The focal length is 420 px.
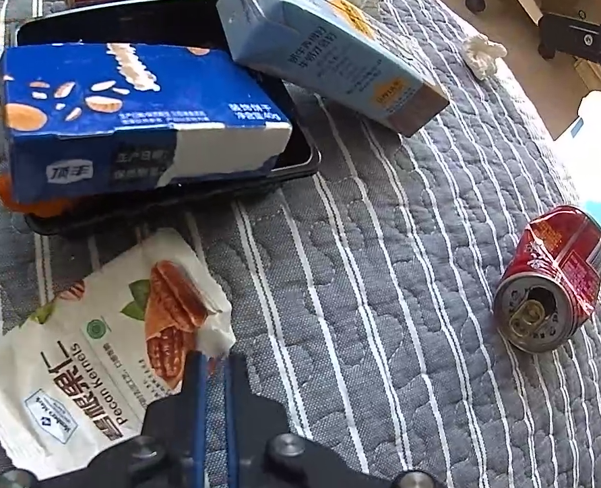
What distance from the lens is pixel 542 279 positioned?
18.0 centimetres

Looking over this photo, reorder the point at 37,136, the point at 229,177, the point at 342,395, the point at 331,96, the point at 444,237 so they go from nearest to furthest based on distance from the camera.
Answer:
the point at 37,136
the point at 229,177
the point at 342,395
the point at 331,96
the point at 444,237

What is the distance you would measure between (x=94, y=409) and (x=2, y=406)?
3.5 cm

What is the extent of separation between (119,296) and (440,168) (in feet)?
0.605

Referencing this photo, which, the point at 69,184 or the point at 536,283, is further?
the point at 536,283

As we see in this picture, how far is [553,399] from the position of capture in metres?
0.201

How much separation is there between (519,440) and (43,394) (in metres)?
0.226

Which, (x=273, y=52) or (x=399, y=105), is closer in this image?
(x=273, y=52)

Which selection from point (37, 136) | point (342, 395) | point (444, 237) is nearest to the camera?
point (37, 136)

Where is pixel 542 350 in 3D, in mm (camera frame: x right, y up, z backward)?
(133, -53, -192)

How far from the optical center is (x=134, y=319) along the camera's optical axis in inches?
5.57

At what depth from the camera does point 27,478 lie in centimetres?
5.7

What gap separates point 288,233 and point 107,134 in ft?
0.320

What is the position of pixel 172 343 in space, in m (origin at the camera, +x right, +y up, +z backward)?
(-0.046, -0.036, -0.142)

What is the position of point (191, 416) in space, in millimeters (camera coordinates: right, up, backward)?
(-24, -40, -87)

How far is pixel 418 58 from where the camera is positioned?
0.200 meters

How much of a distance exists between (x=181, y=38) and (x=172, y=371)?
0.153 m

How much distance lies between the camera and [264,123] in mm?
129

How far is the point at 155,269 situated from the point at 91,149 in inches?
2.54

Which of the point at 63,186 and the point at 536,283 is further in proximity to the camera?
the point at 536,283

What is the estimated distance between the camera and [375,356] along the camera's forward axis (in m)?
0.173

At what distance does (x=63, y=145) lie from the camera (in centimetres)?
9.2

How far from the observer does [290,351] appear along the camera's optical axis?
6.36 inches
